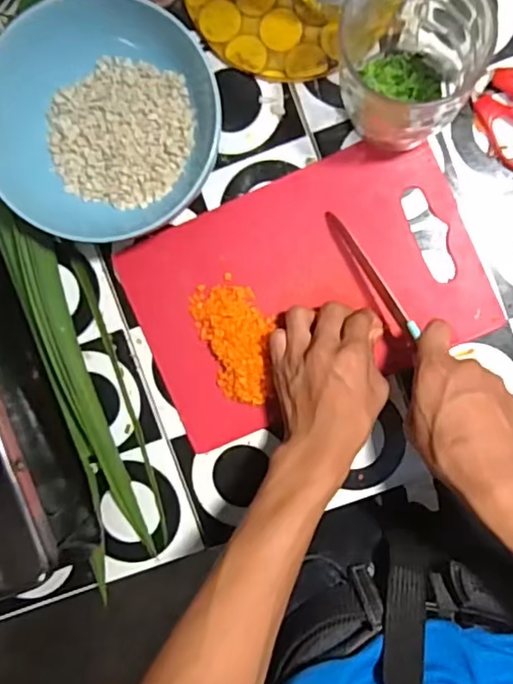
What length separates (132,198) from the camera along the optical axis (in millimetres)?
468

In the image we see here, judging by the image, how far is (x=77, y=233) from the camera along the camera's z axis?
0.454 metres

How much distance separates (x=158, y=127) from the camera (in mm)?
454

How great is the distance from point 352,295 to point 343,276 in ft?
0.056

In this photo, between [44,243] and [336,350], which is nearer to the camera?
[336,350]

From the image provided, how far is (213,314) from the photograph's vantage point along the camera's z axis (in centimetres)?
48.2

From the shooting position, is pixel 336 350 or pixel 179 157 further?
pixel 179 157

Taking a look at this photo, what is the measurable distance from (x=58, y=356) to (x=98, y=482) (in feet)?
0.376

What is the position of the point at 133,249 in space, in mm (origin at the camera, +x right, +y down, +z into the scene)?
(-101, -78, 495)

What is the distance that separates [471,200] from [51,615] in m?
1.240

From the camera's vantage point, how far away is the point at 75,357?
19.36 inches

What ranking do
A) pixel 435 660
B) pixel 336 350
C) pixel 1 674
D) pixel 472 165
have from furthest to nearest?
pixel 1 674, pixel 472 165, pixel 336 350, pixel 435 660

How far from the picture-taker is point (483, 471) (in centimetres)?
34.7

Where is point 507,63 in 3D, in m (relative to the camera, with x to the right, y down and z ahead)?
(0.197, -0.220, 0.439)

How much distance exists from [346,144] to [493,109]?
0.118m

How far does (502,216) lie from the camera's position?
454mm

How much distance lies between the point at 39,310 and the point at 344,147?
10.93 inches

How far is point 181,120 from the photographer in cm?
45.4

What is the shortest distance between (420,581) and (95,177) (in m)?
0.379

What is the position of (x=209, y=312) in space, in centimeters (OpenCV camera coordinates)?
(-3.7, -2.5, 48.4)

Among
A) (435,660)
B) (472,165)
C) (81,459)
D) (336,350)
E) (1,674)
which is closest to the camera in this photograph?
(435,660)

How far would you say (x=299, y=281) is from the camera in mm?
475
